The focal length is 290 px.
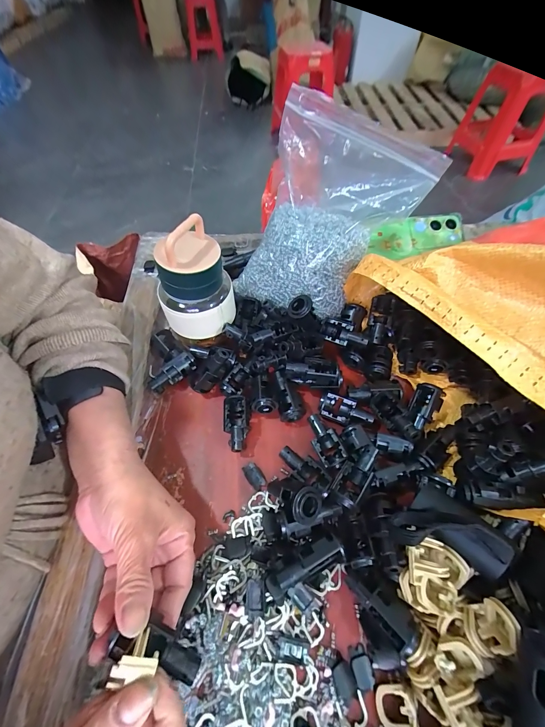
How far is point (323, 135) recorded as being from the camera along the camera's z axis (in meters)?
0.282

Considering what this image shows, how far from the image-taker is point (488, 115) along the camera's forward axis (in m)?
1.722

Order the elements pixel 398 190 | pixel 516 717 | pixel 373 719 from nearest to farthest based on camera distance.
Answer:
pixel 516 717, pixel 373 719, pixel 398 190

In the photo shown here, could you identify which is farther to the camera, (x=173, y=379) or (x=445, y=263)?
(x=173, y=379)

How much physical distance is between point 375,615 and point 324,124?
412 mm

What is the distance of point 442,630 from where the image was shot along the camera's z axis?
0.194 m

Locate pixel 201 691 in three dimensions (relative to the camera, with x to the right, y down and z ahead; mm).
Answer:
(-48, 223, 199)

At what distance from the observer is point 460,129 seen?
64.16 inches

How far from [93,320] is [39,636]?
0.236m

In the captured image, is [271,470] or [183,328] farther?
[183,328]

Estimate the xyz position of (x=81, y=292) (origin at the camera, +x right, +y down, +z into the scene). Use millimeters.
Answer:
(-176, -65, 269)

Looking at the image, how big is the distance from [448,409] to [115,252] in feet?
2.456

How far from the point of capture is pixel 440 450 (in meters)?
0.275

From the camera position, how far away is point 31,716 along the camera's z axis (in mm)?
185

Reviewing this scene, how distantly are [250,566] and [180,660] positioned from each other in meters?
0.072

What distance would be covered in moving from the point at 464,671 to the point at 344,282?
0.312 meters

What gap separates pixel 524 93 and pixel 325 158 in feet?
5.583

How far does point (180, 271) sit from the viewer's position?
0.840 ft

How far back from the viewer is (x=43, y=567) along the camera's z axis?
0.689 ft

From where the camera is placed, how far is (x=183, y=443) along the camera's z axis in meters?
0.292

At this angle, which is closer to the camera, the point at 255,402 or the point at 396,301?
the point at 255,402

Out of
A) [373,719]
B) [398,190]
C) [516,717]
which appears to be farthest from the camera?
[398,190]

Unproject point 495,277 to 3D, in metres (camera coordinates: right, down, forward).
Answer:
(0.177, -0.068, 0.232)
